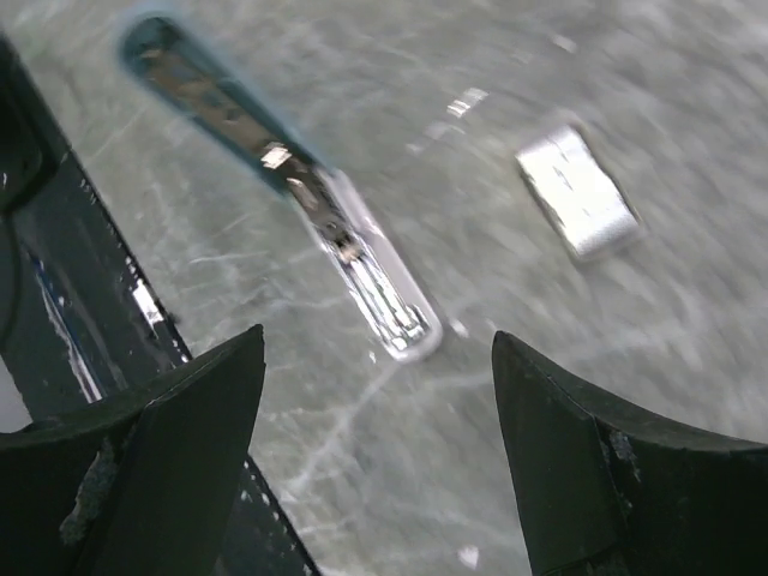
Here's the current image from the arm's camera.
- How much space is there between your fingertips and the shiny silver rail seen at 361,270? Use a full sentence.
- Right now, the shiny silver rail seen at 361,270 is 9.7 cm from the gripper tips.
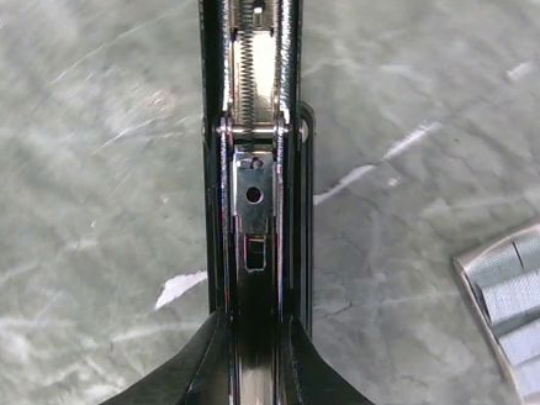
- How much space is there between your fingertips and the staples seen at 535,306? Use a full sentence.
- Right now, the staples seen at 535,306 is 8.7 cm from the gripper tips.
